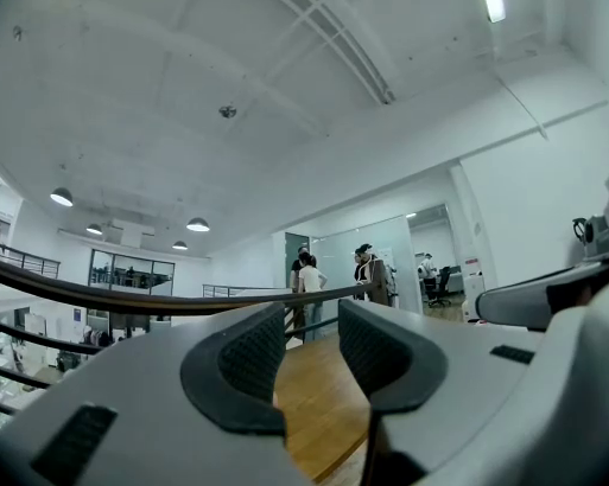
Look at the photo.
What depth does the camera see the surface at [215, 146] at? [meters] 2.46 m
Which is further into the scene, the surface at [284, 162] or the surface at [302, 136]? The surface at [284, 162]
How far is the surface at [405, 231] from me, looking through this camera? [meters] 3.16 m
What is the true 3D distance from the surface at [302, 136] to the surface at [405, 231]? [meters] 2.57 m
